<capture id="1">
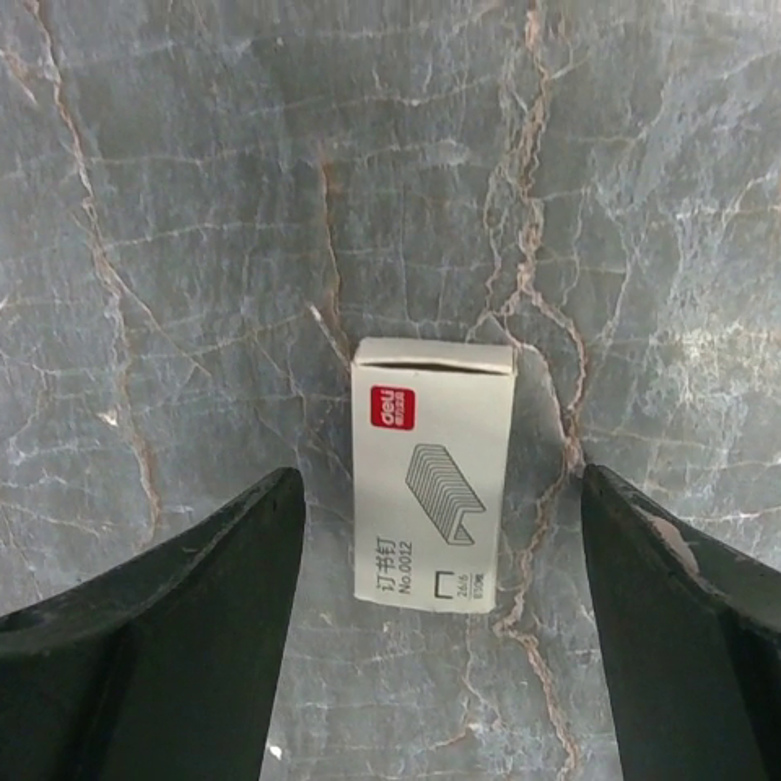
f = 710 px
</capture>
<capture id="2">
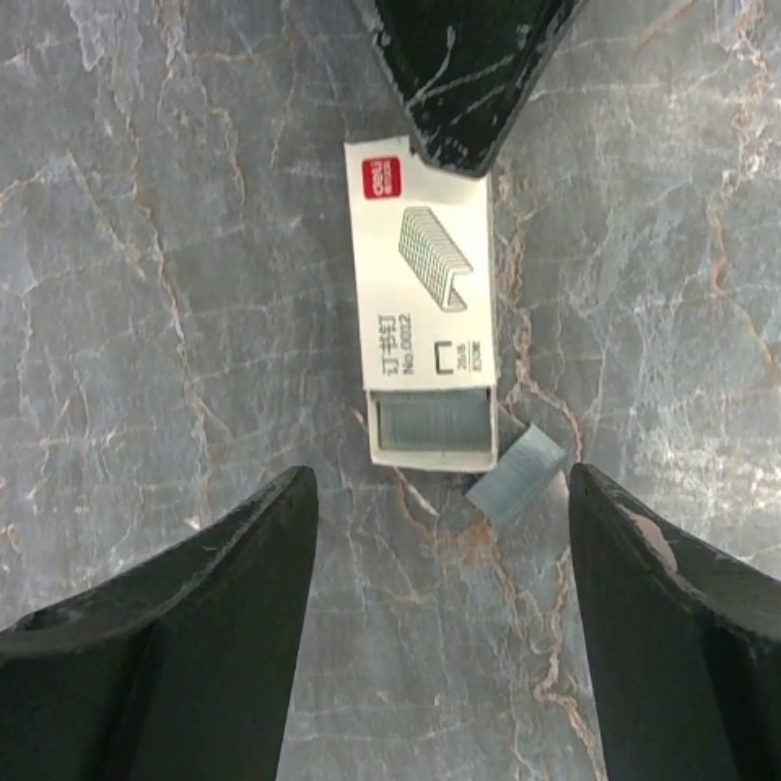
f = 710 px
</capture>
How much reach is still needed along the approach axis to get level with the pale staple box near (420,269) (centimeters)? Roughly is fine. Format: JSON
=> {"value_cm": 4}
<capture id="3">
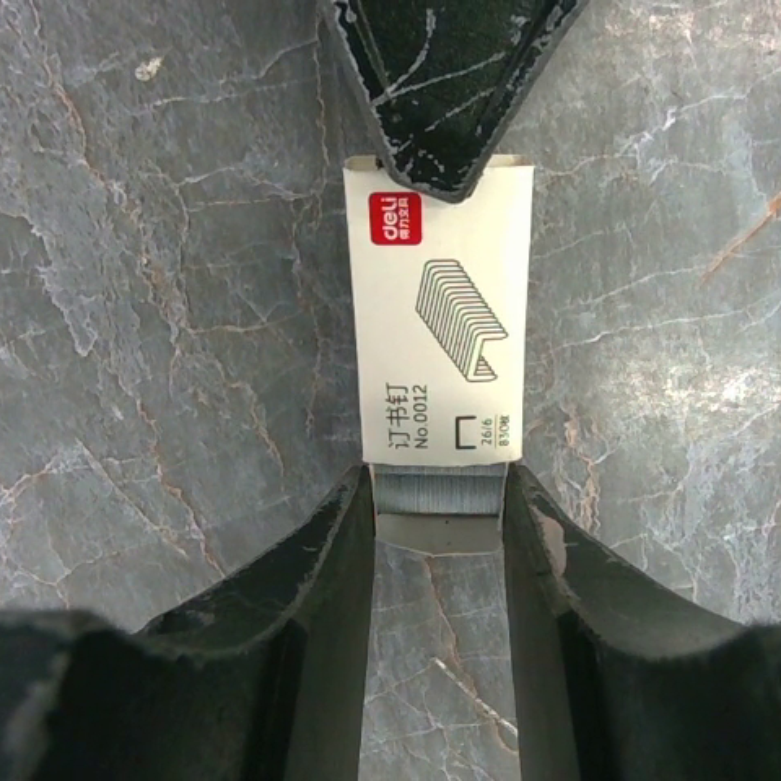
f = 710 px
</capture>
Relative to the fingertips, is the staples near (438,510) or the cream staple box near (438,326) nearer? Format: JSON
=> {"value": "staples"}
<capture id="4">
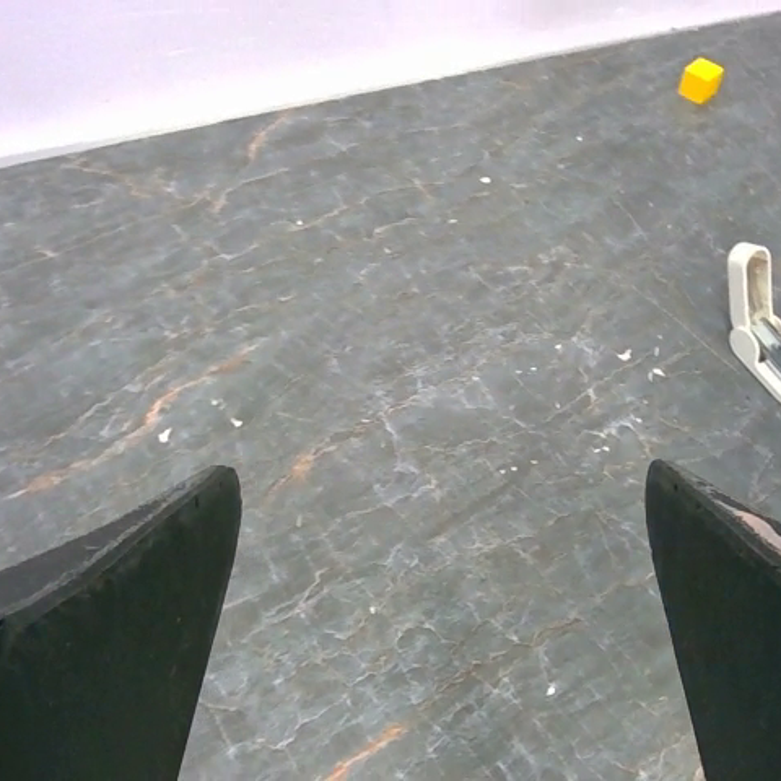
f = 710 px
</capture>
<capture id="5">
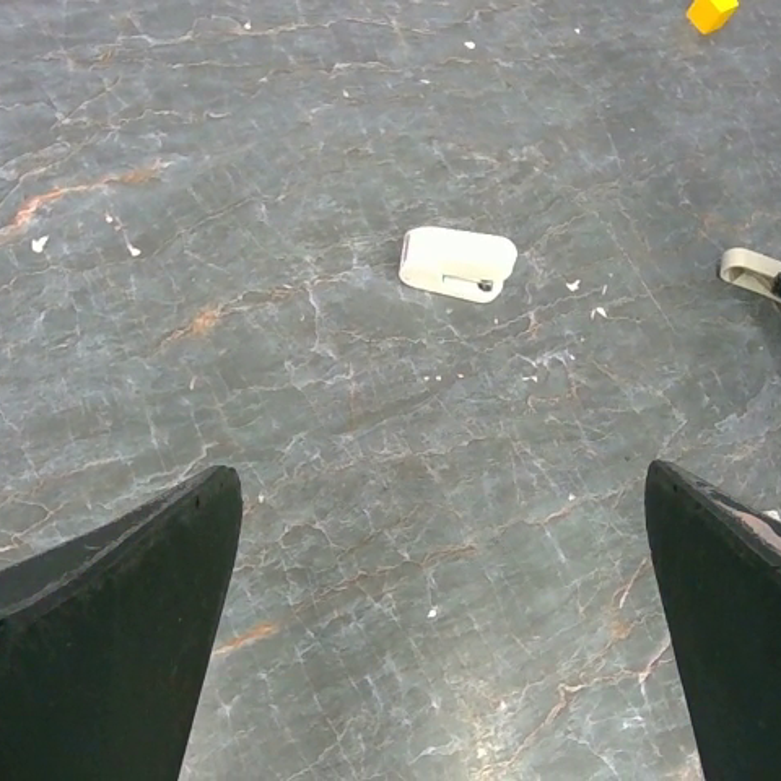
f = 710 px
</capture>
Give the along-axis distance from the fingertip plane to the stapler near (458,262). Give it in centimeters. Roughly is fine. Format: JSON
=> {"value_cm": 24}
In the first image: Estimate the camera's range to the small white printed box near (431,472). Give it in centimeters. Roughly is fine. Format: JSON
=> {"value_cm": 13}
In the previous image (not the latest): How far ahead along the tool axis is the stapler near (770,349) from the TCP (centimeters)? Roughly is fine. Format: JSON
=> {"value_cm": 24}
